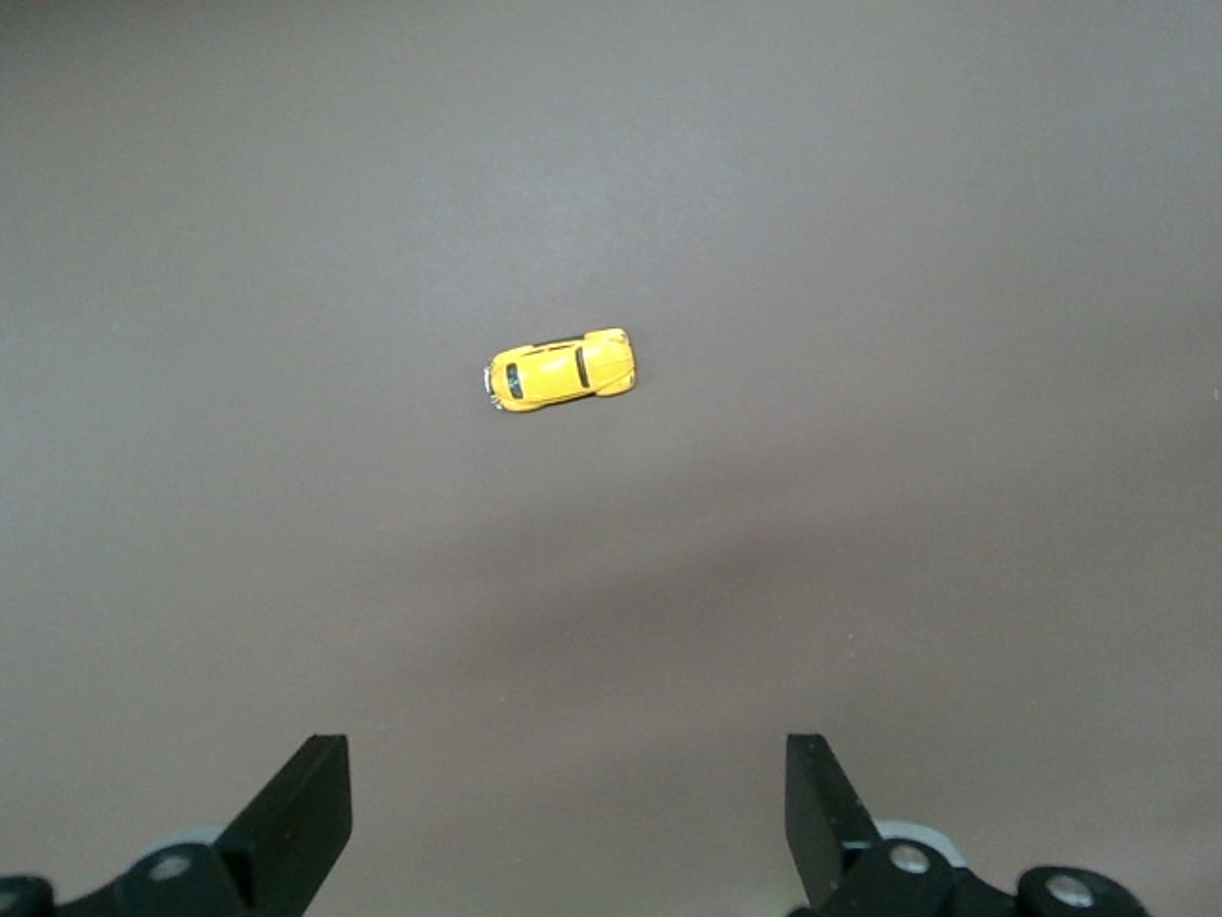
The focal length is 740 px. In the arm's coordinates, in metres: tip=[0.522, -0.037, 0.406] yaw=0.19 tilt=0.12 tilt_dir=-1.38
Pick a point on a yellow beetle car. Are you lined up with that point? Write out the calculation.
Yellow beetle car: pixel (531, 377)
Where the gripper would land: (602, 435)
Offset right in the picture ≈ -0.049 m
Offset up in the picture ≈ 0.049 m
Picture right, in the arm's axes = (cos(yaw), sin(yaw)) = (cos(0.19), sin(0.19)) = (0.982, 0.189)
Picture up, in the arm's axes = (-sin(yaw), cos(yaw)) = (-0.189, 0.982)
Move = offset right × picture right + offset up × picture up = -0.049 × (0.982, 0.189) + 0.049 × (-0.189, 0.982) = (-0.057, 0.039) m
Goal = tip + move = (0.522, -0.037) + (-0.057, 0.039) = (0.465, 0.002) m
Length of the move = √((-0.057)² + 0.039²) = 0.069 m
Lined up (within 0.02 m)? 0.069 ≥ 0.02, so no
